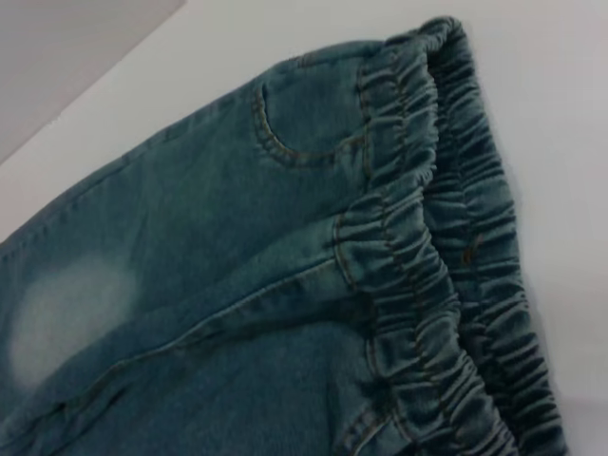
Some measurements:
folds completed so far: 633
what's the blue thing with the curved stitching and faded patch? a pair of jeans
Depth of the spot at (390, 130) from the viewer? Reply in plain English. The spot at (390, 130) sits about 28.5 centimetres away.
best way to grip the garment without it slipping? pinch a thick fold of fabric
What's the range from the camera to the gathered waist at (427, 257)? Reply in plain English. Maybe 24.7 centimetres.
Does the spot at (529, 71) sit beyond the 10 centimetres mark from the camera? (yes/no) Yes.
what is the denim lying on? The denim is lying on a plain white surface.
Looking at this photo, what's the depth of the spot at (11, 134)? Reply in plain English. The camera is 58.9 centimetres from the spot at (11, 134).
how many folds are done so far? 633 folds are done so far.
